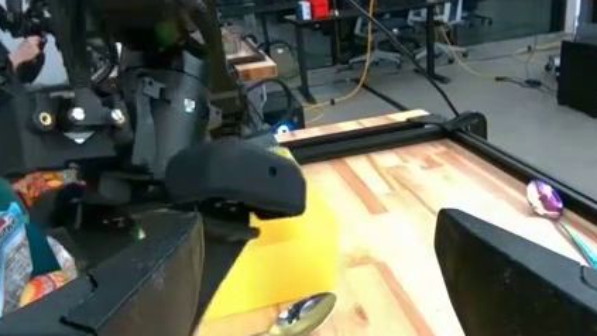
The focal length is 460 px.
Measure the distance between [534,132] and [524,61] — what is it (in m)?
1.770

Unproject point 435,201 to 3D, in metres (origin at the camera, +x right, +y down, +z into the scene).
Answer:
(0.172, 0.042, 0.591)

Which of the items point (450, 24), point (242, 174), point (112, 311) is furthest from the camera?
point (450, 24)

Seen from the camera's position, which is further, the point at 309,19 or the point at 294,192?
the point at 309,19

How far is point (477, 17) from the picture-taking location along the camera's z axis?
15.432ft

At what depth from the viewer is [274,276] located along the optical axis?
0.418 m

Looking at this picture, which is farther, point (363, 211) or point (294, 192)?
point (363, 211)

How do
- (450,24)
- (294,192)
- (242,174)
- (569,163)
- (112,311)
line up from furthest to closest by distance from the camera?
(450,24), (569,163), (294,192), (242,174), (112,311)

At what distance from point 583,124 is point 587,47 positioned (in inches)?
22.91

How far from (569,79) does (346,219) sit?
3.694 meters

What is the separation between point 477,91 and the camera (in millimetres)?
4297

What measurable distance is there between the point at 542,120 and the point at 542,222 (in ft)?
11.035

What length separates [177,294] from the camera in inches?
3.40

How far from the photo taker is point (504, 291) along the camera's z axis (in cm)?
8.7

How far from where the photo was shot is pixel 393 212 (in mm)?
574

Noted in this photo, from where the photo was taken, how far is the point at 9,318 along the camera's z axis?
0.201 ft

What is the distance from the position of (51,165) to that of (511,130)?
3.576m

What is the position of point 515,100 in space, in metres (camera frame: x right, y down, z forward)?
(1.836, -0.568, 3.946)

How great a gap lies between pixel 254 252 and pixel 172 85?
20.5 cm

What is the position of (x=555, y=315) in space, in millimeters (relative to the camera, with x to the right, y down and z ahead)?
(40, 23, 74)

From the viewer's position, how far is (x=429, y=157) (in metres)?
0.722

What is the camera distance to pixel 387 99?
12.543ft

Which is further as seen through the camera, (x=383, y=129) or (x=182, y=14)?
(x=383, y=129)
